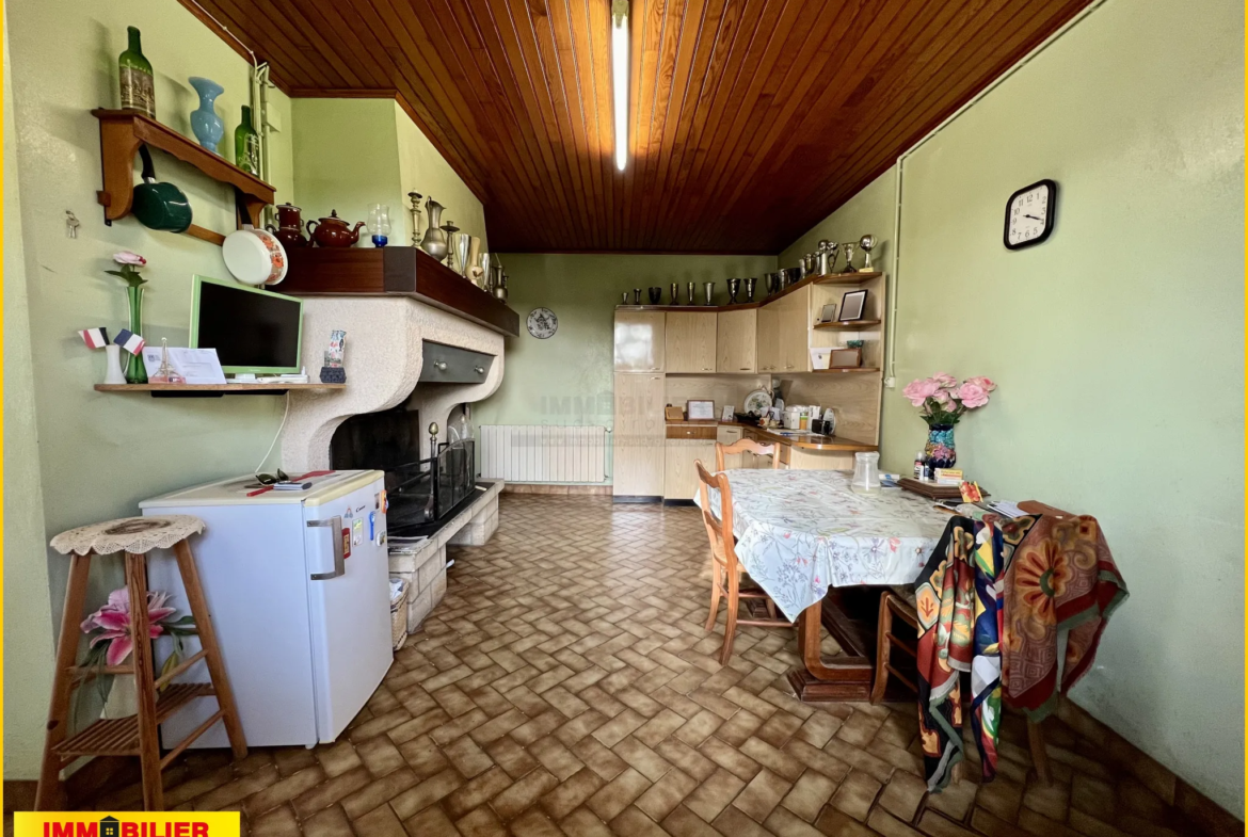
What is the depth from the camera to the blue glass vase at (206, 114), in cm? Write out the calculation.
Edges: (206, 78), (207, 150)
Physical size across the line of sight ~ 27.3 cm
Size in pixels = sqrt((207 - 206)**2 + (150 - 78)**2) = 72 px
Focal length ~ 450 px
Depth = focal length * physical size / size in pixels = 450 * 27.3 / 72 = 170.6 cm
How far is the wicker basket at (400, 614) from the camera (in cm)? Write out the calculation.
Edges: (397, 578), (398, 650)
Physical size across the line of sight ~ 35.6 cm
Size in pixels = sqrt((398 - 397)**2 + (650 - 578)**2) = 72 px
Depth = focal length * physical size / size in pixels = 450 * 35.6 / 72 = 222.5 cm
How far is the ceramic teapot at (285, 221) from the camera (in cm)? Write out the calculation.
Edges: (265, 226), (302, 226)
Physical size across the line of sight ~ 17.6 cm
Size in pixels = 302 - 265 = 37 px
Depth = focal length * physical size / size in pixels = 450 * 17.6 / 37 = 214.1 cm
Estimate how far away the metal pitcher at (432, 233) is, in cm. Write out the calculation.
Edges: (431, 197), (431, 256)
Physical size across the line of sight ~ 33.8 cm
Size in pixels = 256 - 197 = 59 px
Depth = focal length * physical size / size in pixels = 450 * 33.8 / 59 = 257.8 cm
